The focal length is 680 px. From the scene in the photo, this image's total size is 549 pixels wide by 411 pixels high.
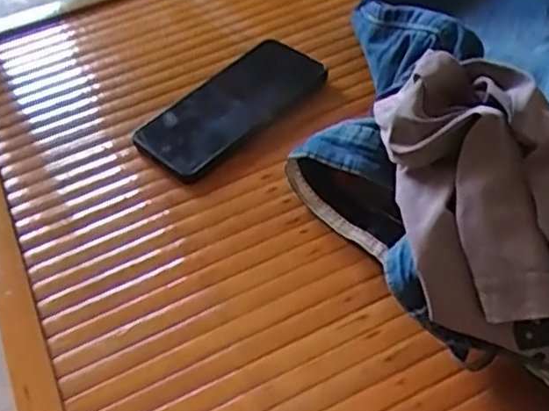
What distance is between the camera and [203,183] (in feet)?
1.72

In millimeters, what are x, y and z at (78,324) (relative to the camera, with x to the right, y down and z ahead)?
(-132, 80, 458)

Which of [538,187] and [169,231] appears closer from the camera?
[538,187]

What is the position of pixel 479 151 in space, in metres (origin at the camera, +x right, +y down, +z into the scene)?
(0.109, -0.029, 0.362)

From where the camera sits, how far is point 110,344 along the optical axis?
1.463ft

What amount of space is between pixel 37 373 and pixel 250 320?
137mm

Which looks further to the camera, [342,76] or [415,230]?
[342,76]

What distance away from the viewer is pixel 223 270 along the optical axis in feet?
1.55

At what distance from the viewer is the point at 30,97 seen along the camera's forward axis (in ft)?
2.03

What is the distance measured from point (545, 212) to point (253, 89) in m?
0.29

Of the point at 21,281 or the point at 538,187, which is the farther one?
the point at 21,281

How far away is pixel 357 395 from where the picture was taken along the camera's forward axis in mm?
404

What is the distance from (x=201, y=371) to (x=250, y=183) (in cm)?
15.7

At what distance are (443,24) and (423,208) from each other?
15.3 centimetres

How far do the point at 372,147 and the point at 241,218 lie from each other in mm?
114

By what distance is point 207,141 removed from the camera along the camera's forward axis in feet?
1.79

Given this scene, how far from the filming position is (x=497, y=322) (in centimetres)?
36.0

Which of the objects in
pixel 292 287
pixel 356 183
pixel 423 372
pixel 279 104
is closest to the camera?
pixel 423 372

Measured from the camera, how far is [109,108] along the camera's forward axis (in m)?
0.61

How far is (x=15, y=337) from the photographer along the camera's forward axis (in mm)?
437

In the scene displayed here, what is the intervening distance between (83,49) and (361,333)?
40.7 centimetres

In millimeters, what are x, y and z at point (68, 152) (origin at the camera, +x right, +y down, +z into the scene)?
(-175, -45, 572)

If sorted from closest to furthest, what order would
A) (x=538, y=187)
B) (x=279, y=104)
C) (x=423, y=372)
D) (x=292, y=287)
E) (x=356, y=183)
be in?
(x=538, y=187), (x=423, y=372), (x=292, y=287), (x=356, y=183), (x=279, y=104)
